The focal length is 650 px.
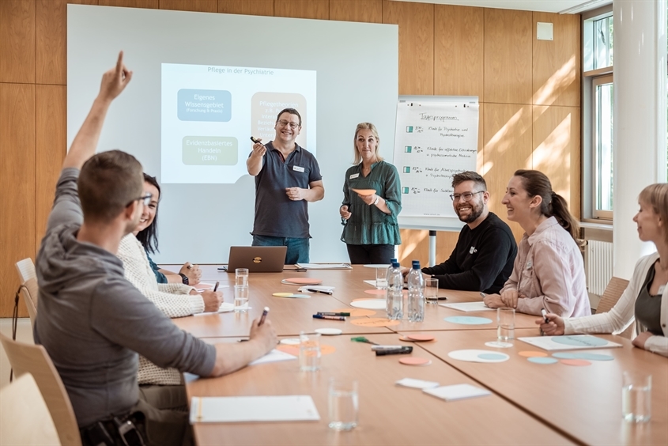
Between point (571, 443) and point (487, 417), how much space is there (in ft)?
0.67

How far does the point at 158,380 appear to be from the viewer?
7.02 ft

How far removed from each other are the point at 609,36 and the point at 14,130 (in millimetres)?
6289

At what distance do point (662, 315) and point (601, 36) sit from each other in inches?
234

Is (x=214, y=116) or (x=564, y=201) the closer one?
(x=564, y=201)

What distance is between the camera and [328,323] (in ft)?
8.61

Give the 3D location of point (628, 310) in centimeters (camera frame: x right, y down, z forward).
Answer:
(115, 34, 256)

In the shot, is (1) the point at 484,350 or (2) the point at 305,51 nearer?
(1) the point at 484,350

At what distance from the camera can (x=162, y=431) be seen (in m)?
1.91

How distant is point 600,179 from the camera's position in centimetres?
748

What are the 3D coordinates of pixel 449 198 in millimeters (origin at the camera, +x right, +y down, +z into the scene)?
(1211, -253, 6863)

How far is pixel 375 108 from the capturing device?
6.81 meters

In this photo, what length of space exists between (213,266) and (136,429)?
294 cm

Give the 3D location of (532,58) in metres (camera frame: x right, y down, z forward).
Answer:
(2.24, -1.86, 7.40)

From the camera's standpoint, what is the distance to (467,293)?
3520mm

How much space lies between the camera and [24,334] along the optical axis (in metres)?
5.77

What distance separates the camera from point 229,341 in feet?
7.45

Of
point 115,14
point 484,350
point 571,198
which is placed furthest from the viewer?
point 571,198

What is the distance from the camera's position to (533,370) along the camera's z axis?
193 cm

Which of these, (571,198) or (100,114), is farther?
(571,198)

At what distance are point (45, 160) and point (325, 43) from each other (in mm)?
2967

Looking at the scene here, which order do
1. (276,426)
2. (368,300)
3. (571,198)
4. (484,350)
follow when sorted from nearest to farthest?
(276,426) → (484,350) → (368,300) → (571,198)

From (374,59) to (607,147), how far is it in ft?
9.44
